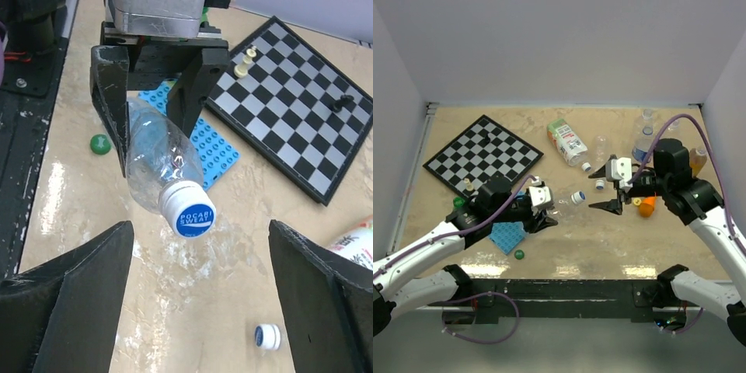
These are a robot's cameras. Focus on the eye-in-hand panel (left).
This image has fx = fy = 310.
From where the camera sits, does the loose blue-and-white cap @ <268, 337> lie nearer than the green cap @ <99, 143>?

yes

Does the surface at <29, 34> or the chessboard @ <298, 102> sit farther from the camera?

the chessboard @ <298, 102>

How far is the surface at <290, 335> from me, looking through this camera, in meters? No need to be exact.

approx. 0.11 meters

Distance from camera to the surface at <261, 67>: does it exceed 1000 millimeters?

no

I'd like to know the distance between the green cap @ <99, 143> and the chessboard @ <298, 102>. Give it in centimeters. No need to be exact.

approx. 38 centimeters

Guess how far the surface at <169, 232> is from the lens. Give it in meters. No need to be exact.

approx. 0.44 meters

